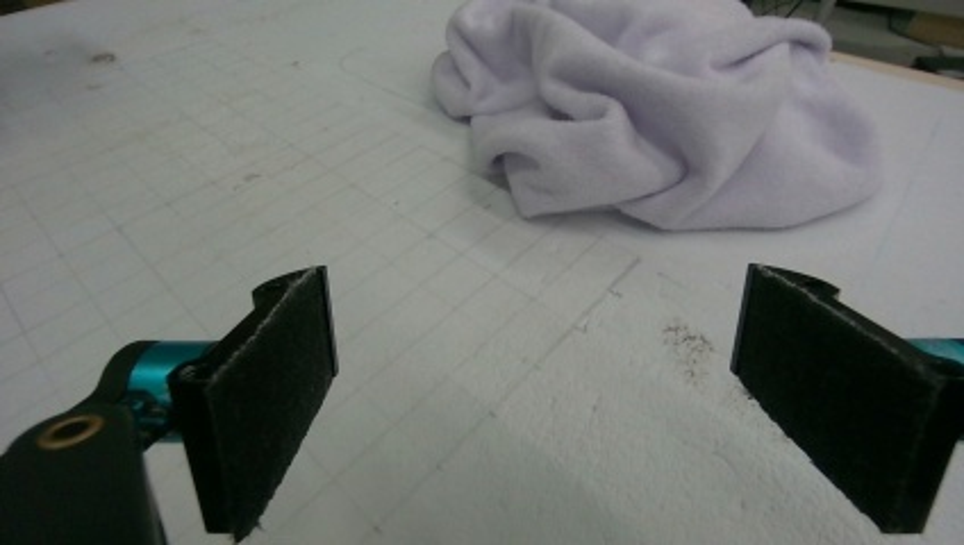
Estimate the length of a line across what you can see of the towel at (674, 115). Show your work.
Actual span ~ 20.4 cm
Edge pixels: (449, 115), (860, 115)
Span in pixels = 860 - 449 = 411 px
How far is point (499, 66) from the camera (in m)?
0.281
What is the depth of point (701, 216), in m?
0.219
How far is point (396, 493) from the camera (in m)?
0.144
